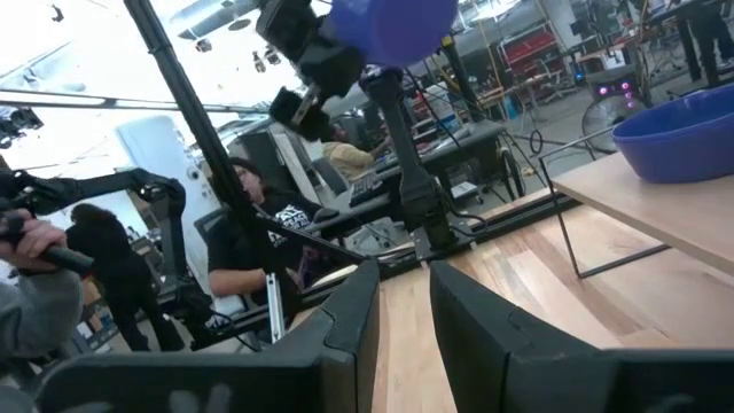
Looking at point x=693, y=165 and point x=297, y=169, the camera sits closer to point x=693, y=165.
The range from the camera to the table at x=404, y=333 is 0.6 meters.
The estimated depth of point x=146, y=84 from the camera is 3.6 meters.
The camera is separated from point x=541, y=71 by 3.7 meters.
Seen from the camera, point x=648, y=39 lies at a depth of 3.3 meters.
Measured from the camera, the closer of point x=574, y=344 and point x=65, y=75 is point x=574, y=344.
